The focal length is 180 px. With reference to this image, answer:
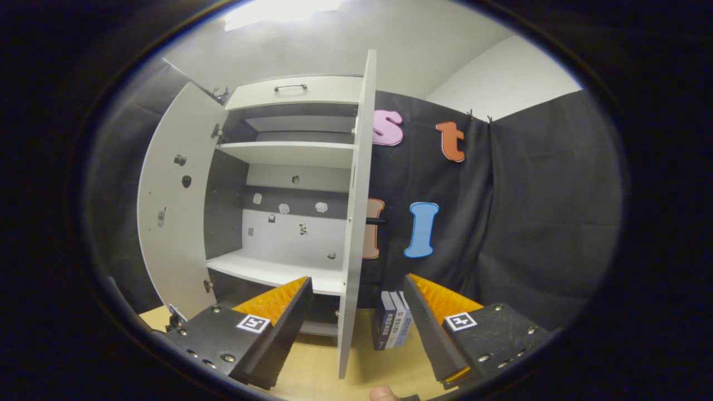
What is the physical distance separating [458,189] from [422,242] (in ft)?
1.181

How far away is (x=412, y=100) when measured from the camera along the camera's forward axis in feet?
2.636

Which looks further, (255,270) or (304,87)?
(255,270)

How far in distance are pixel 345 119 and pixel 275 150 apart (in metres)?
0.265

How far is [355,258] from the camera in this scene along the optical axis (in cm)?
19.5

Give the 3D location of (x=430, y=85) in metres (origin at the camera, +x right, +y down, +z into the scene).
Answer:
(0.887, -1.633, 1.571)

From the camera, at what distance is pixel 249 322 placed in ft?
0.199

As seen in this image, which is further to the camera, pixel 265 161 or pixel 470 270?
pixel 470 270

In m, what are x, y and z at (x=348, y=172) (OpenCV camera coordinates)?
(-0.034, -0.149, 0.724)

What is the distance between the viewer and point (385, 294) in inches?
23.63

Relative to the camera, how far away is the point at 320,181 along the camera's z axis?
71.8 cm

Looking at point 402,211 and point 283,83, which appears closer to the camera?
point 283,83

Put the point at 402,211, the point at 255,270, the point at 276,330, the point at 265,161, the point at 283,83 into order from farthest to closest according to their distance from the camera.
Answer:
the point at 402,211 → the point at 265,161 → the point at 255,270 → the point at 283,83 → the point at 276,330

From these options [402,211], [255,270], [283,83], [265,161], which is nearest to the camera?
[283,83]

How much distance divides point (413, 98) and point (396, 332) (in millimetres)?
1258

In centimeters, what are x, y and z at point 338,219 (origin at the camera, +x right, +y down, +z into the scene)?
(-7.5, 6.7, 72.7)

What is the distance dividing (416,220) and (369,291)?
0.459m

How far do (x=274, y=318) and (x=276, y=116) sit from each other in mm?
653

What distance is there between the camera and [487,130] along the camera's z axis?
796 mm

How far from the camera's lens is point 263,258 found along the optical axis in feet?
2.146

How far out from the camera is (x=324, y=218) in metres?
0.722

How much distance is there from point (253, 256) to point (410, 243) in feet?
2.336

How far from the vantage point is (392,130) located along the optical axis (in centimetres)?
78.1
